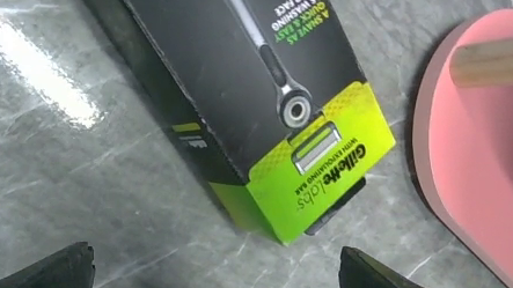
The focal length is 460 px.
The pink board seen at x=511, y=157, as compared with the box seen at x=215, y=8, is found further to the right in the image.
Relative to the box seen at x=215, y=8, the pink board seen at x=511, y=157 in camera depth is farther.
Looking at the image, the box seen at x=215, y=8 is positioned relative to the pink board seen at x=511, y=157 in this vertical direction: up.
